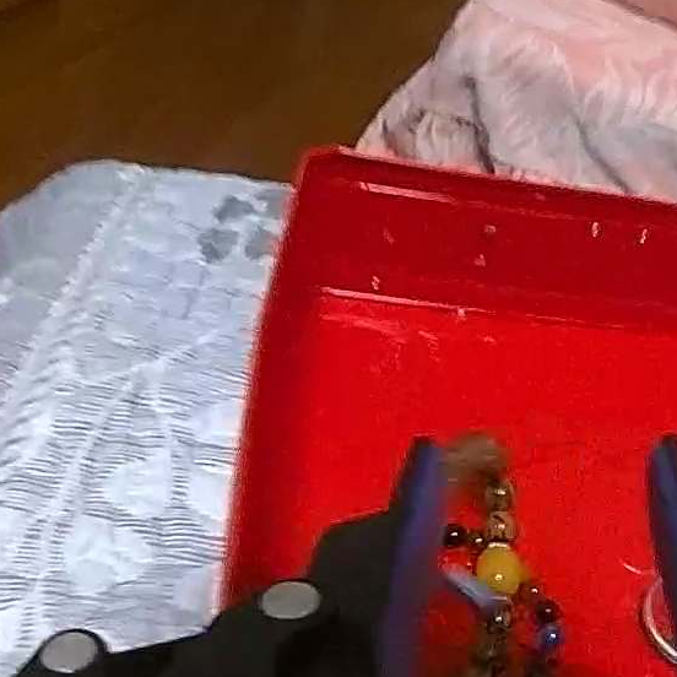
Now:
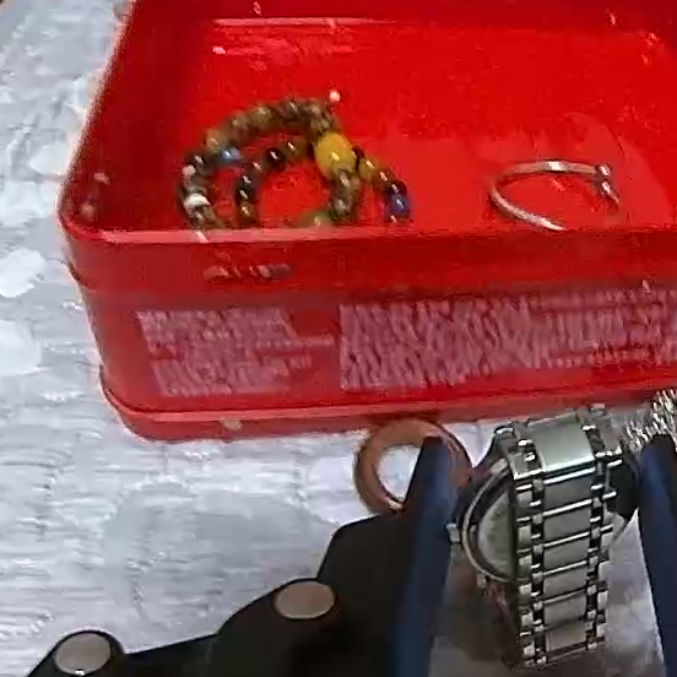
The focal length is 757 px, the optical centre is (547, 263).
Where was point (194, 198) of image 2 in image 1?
hidden
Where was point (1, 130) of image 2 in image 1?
[68, 420]
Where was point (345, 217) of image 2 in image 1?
[490, 653]
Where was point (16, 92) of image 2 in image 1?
[85, 358]
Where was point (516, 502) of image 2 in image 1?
out of view
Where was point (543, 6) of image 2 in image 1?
out of view
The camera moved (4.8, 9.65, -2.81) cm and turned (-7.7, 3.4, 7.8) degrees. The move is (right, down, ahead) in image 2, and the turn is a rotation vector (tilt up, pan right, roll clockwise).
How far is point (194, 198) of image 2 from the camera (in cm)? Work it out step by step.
Match in image 1: hidden, so can't triangulate
Estimated depth ≈ 21.7 cm
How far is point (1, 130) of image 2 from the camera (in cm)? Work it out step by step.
Match in image 1: (68, 420)
Lens distortion: too large to triangulate
Estimated depth ≈ 23.2 cm
